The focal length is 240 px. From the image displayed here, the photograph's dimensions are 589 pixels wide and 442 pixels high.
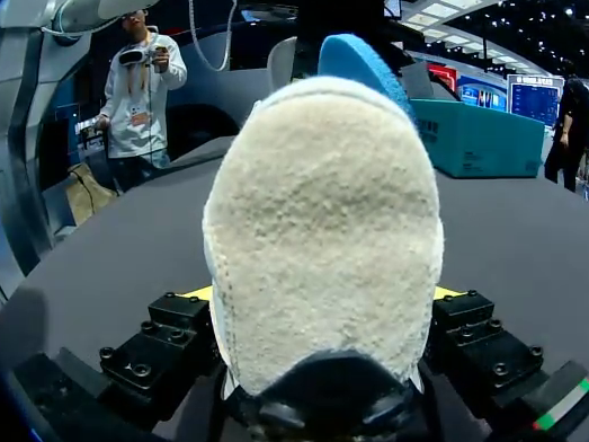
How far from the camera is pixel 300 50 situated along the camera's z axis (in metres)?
0.128

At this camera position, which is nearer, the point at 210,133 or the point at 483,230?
the point at 483,230

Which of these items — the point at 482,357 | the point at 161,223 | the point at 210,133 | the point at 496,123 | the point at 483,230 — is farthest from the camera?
the point at 210,133

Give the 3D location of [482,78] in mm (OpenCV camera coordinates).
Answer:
(5168, -3882, 4193)

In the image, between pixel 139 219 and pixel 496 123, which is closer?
pixel 139 219

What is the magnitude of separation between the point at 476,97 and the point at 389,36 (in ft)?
22.623

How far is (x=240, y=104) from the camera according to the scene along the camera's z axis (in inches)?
92.03

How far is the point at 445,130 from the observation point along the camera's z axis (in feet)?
1.194

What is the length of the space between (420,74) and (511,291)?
82.7cm

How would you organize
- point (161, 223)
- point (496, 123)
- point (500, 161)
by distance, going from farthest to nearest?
point (500, 161) → point (496, 123) → point (161, 223)

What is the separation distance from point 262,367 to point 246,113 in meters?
2.674

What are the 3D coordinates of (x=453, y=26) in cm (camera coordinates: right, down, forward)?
(403.7, -503.2, 360.5)

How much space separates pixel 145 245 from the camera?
220 millimetres

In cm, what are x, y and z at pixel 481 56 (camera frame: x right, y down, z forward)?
(515.7, -451.8, 392.5)

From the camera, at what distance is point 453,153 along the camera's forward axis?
35.3 centimetres

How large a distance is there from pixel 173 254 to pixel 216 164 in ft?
1.110

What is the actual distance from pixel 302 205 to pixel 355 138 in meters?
0.019

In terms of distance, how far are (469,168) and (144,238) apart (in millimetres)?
515

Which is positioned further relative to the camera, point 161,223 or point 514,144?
point 514,144

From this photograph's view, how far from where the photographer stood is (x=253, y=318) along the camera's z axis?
0.174 ft

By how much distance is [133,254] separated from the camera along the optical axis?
0.204 meters

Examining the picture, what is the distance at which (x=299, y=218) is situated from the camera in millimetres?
51

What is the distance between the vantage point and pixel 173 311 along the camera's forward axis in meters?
0.072
